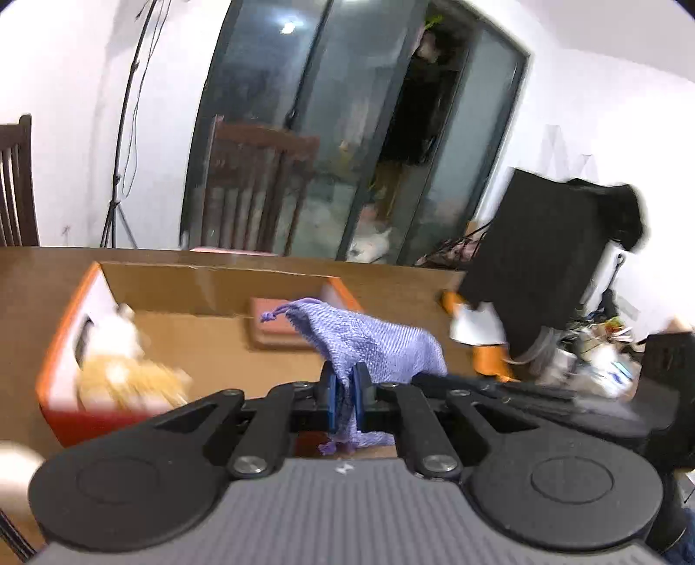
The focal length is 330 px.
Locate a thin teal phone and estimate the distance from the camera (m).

Can't see any thin teal phone

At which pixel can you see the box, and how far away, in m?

<209, 305>, 0.40 m

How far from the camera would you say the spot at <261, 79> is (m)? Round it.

1.54 m

